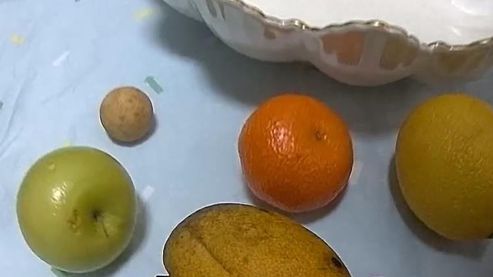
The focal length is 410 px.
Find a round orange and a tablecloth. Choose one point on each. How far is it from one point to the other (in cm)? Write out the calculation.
Round orange: pixel (297, 150), depth ≈ 14.5 cm
Tablecloth: pixel (12, 77), depth ≈ 20.8 cm
Difference in the image plane ≈ 17.7 cm
Depth difference = 20.8 - 14.5 = 6.3 cm
Total distance = √(difference in the image plane² + depth difference²) = √(17.7² + 6.3²) = 18.8 cm
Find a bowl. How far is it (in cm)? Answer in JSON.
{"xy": [340, 44], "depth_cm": 14.6}
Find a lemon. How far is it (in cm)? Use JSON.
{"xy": [459, 166], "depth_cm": 13.3}
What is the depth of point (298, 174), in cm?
14.5
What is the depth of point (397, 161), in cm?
15.8
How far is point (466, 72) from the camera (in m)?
0.162
